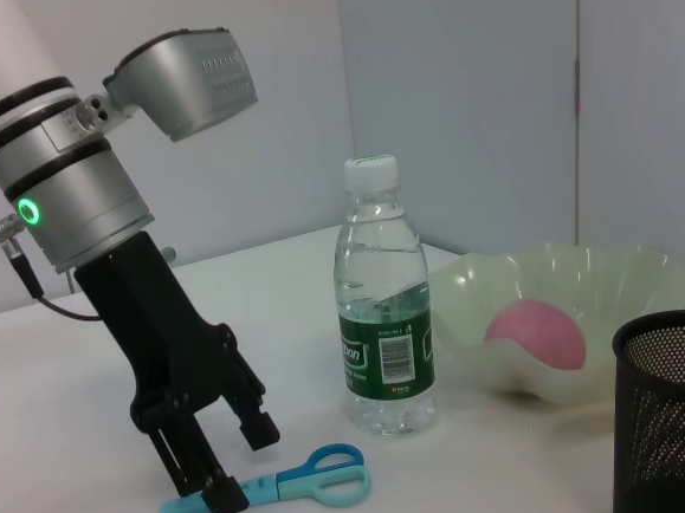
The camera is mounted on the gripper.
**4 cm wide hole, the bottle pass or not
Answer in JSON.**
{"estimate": false}

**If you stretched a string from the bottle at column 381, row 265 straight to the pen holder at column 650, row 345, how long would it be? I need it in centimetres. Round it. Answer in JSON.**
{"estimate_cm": 15}

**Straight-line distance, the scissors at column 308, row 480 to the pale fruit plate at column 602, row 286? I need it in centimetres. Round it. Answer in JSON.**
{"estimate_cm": 30}

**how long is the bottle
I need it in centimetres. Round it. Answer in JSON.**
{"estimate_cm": 18}

